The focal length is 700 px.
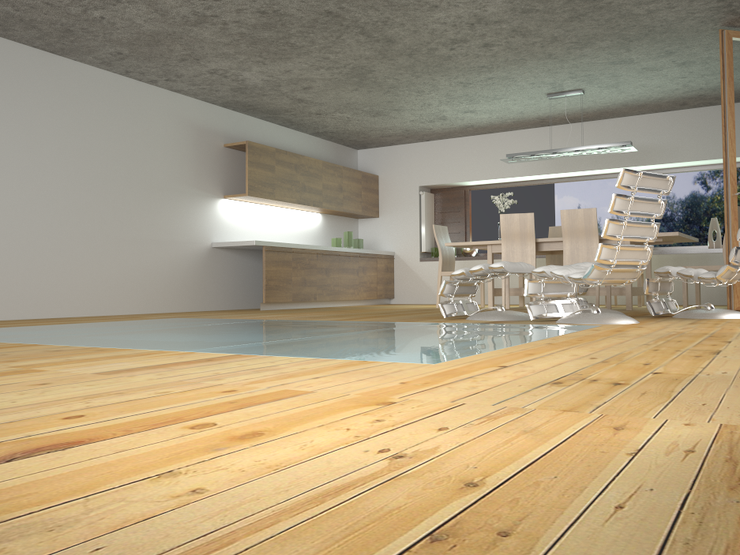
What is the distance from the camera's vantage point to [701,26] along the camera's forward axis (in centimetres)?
586

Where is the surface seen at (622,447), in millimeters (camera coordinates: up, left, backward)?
(-259, -386, -1068)

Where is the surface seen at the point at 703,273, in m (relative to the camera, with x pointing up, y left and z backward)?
(0.03, -2.44, -5.09)

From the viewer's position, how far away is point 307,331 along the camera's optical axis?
408 cm

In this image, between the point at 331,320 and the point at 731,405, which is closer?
the point at 731,405

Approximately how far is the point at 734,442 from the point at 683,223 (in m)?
8.75

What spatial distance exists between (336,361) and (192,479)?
4.82 ft

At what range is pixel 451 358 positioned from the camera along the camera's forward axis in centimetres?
244

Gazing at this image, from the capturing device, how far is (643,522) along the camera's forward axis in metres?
0.73

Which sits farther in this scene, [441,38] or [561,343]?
[441,38]

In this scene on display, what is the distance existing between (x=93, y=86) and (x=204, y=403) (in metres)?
6.22

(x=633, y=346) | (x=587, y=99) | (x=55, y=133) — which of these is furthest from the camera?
(x=587, y=99)

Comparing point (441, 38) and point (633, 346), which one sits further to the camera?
point (441, 38)

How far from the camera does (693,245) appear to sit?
8.98m

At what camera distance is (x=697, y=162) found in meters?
8.66

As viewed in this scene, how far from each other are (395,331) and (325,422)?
2709 mm

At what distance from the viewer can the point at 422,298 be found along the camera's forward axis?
10.5m

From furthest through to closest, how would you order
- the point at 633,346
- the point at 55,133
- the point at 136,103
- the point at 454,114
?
the point at 454,114 → the point at 136,103 → the point at 55,133 → the point at 633,346

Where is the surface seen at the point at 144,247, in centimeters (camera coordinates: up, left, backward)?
(32, 237, -740)

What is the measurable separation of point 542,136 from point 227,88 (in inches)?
173

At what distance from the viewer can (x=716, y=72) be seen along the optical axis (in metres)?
7.13

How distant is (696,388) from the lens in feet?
5.44

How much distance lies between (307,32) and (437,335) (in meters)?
3.52
